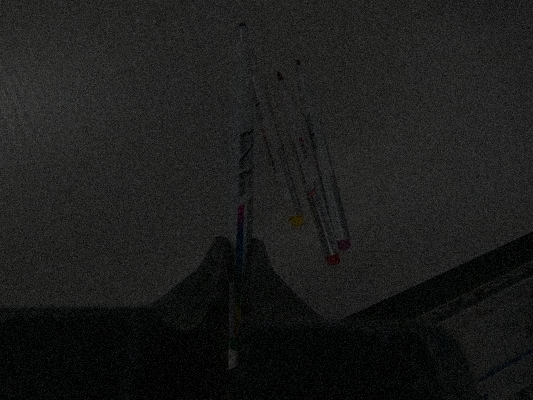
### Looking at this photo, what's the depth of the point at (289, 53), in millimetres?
244

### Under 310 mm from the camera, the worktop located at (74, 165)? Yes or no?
yes

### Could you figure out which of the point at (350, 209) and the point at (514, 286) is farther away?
point at (514, 286)

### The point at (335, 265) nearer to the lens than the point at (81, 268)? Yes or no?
no

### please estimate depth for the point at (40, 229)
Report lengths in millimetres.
203

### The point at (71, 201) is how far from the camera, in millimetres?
208

